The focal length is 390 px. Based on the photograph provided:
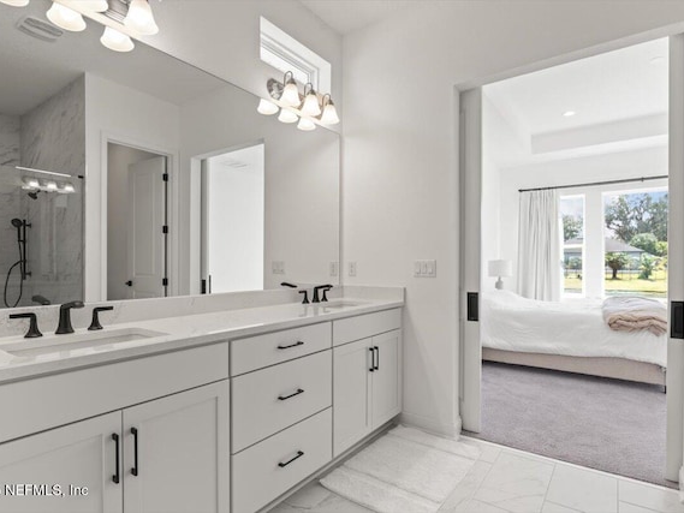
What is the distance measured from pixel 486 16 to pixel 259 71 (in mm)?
1410

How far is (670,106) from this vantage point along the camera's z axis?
1978mm

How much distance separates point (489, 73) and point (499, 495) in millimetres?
2311

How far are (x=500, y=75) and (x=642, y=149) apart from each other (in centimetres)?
459

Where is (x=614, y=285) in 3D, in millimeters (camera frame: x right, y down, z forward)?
(4142, 436, 5955)

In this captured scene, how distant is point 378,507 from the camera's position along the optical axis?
5.84 ft

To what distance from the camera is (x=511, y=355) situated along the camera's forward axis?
13.6 feet

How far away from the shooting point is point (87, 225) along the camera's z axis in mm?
1623

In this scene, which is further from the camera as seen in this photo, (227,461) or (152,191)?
(152,191)

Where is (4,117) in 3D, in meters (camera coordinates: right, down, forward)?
(-1.22, -0.50, 1.40)

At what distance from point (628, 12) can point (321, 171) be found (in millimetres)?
1918

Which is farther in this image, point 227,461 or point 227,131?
point 227,131

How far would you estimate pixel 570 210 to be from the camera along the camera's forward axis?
6.28m

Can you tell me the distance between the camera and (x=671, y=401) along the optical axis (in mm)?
1948

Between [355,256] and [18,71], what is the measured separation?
2075mm

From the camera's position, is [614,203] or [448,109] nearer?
[448,109]

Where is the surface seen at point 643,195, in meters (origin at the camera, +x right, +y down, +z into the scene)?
(4.39, -0.89, 5.71)

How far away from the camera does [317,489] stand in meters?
1.94

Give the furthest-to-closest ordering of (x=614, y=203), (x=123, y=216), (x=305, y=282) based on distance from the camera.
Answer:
1. (x=614, y=203)
2. (x=305, y=282)
3. (x=123, y=216)

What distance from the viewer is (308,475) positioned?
1883mm

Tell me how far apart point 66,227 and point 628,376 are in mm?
4391

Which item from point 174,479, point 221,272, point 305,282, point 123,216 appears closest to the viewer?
point 174,479

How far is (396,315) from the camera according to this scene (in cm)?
262
